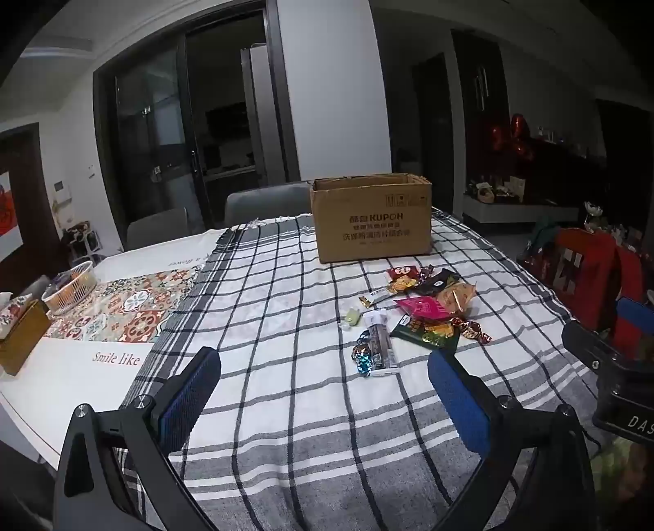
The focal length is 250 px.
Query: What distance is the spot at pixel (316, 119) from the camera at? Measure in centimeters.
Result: 131.3 cm from the camera.
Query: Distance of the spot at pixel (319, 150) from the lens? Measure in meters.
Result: Roughly 1.419 m from the viewpoint.
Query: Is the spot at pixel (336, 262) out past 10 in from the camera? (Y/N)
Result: Y
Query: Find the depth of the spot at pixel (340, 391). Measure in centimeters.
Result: About 25.8 cm from the camera.
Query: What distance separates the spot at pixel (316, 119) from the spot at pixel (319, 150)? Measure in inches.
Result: 8.1 in
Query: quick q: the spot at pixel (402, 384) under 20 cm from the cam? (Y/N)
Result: N
